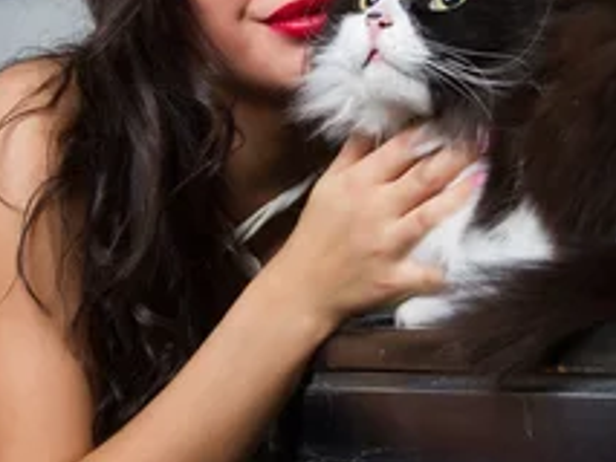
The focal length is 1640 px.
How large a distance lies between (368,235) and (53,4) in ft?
4.26

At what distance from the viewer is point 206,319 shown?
1424 millimetres

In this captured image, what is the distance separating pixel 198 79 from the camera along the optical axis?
143 cm

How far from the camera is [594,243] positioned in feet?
2.81

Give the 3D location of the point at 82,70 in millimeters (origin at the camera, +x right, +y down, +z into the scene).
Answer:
(-190, -135, 1373)

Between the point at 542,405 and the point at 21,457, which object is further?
the point at 21,457

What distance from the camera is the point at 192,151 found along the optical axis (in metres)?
1.38

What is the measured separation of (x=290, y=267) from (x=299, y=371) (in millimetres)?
75

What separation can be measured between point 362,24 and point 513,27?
11 cm

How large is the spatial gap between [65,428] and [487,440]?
0.50 meters

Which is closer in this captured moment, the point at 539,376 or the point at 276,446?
the point at 539,376

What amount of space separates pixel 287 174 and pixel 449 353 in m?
0.74

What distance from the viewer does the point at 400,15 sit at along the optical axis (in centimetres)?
116

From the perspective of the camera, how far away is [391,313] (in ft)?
3.99

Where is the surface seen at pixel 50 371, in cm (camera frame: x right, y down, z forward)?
(-19, 11, 124)

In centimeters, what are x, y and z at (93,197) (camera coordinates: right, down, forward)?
(-17, -3, 131)

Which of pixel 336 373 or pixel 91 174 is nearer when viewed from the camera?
pixel 336 373

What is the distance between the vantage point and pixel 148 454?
3.73 ft

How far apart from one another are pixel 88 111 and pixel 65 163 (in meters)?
0.06

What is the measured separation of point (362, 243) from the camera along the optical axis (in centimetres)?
110

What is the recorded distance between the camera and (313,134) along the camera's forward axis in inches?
52.5

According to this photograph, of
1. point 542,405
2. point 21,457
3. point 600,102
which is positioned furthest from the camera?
point 21,457

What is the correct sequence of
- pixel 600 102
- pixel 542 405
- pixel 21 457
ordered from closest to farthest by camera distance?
pixel 542 405 → pixel 600 102 → pixel 21 457
